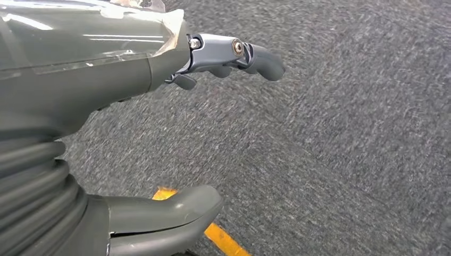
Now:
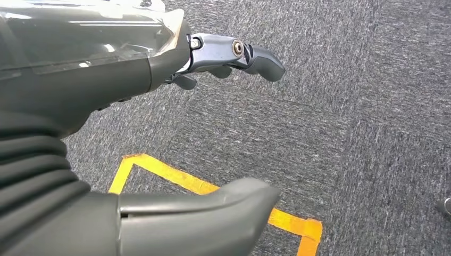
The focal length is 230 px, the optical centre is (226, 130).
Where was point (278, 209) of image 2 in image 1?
hidden
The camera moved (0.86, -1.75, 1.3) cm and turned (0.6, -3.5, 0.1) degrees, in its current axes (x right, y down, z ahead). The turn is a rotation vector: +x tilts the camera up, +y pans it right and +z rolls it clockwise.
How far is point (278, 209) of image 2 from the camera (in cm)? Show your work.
Match in image 1: hidden, so can't triangulate
Depth ~ 60.6 cm
